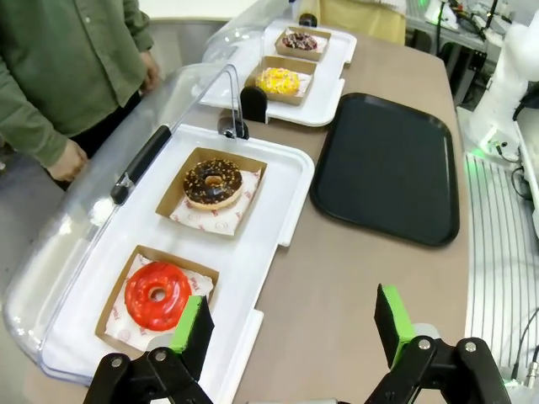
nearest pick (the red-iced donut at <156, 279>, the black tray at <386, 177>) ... red-iced donut
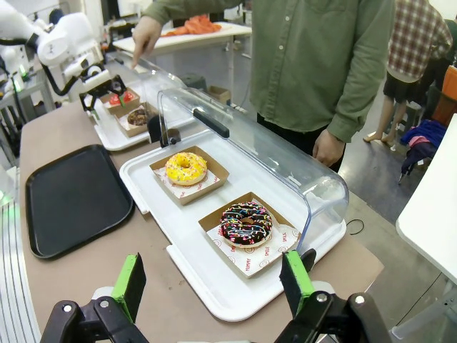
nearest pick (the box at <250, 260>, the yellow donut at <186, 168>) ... box
